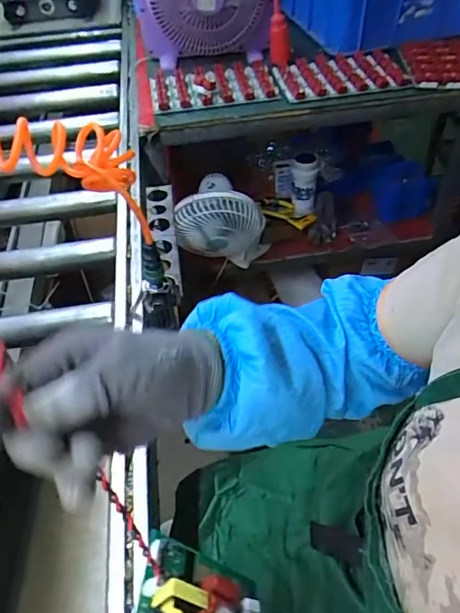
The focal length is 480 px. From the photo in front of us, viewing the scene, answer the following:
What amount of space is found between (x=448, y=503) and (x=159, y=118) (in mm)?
897

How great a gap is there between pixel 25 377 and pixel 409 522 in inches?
9.23

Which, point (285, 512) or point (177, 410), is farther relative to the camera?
point (285, 512)

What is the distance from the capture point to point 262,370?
1.036 ft

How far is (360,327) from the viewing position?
38.2 centimetres

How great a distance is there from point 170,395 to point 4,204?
74.2 centimetres

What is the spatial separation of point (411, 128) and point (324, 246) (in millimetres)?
475

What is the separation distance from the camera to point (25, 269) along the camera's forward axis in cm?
79.2

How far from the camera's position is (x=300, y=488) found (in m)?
0.582

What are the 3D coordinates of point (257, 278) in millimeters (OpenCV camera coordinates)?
(78, -78, 1332)

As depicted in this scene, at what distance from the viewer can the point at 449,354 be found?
0.951ft

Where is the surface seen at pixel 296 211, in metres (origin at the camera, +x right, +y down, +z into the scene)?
(0.186, -0.266, 1.336)

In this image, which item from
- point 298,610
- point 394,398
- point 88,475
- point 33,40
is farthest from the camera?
point 33,40

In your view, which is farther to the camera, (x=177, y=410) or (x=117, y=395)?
(x=177, y=410)

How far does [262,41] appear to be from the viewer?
44.49 inches

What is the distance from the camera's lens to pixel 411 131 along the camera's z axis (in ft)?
4.585

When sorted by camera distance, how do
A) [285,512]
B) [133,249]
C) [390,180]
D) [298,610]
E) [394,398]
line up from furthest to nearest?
[390,180]
[133,249]
[285,512]
[298,610]
[394,398]

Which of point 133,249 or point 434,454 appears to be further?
point 133,249

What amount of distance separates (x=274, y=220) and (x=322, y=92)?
37.4 cm

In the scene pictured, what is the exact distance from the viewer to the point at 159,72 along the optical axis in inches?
41.54

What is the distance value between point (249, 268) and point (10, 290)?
587 millimetres

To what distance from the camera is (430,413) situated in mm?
291

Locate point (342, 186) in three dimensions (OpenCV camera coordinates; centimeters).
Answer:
(32.1, -34.5, 136.6)
